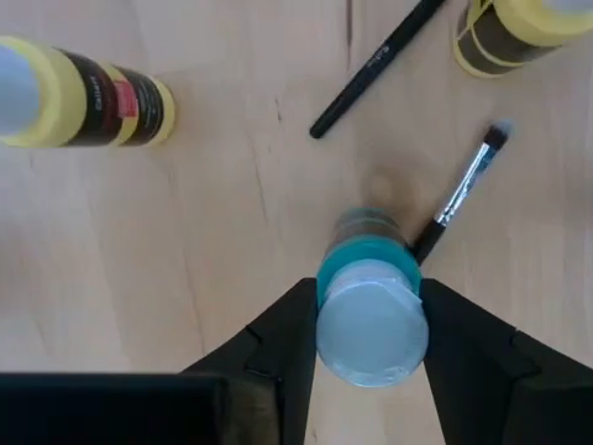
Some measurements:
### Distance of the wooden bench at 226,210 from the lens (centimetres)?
The depth is 20.4 centimetres.

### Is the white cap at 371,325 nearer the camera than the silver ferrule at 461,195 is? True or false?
True.

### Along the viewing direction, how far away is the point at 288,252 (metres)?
Somewhere near 0.203 metres.

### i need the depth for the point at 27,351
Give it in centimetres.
About 24.1 centimetres from the camera.

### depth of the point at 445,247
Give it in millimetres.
Close to 188 millimetres.

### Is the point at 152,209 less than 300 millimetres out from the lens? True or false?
True.

